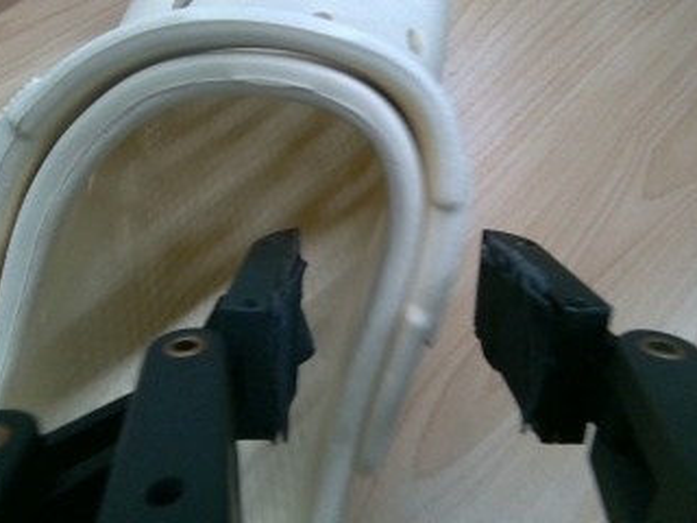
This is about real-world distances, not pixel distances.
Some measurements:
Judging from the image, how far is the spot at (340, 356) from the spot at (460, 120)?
10.9 cm
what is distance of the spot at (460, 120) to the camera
19.7 cm
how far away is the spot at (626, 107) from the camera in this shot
21.2 cm
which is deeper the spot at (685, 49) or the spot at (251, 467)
the spot at (685, 49)
